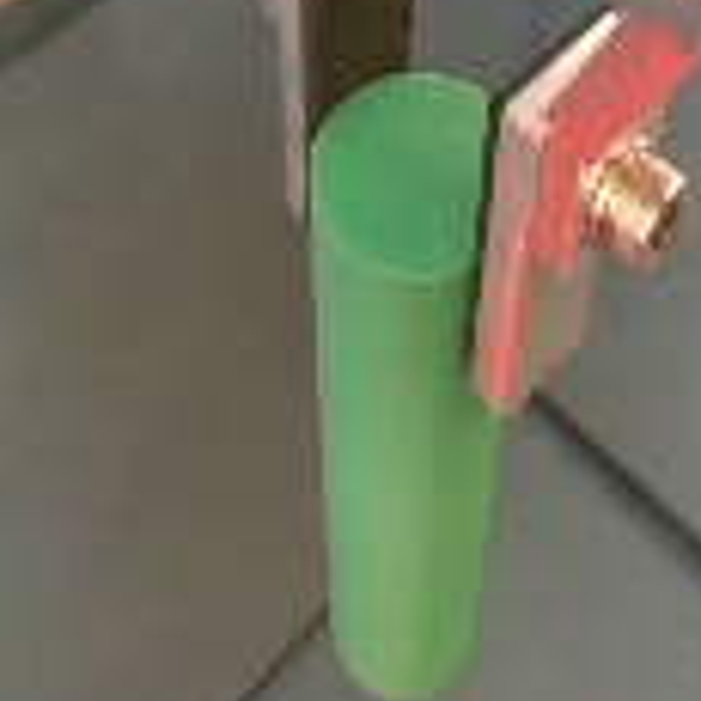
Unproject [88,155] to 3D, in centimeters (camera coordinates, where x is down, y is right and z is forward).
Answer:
(-5.5, -9.9, 36.8)

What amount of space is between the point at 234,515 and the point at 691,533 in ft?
0.701

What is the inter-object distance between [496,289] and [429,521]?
0.165 feet

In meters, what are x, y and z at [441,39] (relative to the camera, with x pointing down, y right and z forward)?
(-0.110, 0.044, 0.462)

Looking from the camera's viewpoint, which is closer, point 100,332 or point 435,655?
point 435,655

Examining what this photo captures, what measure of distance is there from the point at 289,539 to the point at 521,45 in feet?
0.727

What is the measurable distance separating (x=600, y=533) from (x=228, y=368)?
0.187 meters

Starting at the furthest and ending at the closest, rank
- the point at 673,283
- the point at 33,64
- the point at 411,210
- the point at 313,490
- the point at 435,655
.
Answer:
1. the point at 673,283
2. the point at 313,490
3. the point at 33,64
4. the point at 435,655
5. the point at 411,210

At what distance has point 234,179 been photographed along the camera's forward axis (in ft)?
1.317

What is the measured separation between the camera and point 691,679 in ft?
1.348

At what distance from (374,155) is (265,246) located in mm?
266

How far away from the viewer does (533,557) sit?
1.451ft

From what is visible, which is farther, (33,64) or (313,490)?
(313,490)

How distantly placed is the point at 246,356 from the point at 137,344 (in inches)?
1.88

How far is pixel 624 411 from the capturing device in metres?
0.459

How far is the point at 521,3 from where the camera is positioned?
1.603 ft

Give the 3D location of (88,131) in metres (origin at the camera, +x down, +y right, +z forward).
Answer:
(-0.062, -0.099, 0.369)

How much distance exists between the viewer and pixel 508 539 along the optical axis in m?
0.448

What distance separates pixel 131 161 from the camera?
0.378 m

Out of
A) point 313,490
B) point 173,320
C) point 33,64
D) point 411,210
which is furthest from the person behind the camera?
point 313,490

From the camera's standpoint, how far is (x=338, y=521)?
0.179m

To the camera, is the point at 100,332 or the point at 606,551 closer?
the point at 100,332

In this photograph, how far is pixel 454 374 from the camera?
0.478 ft
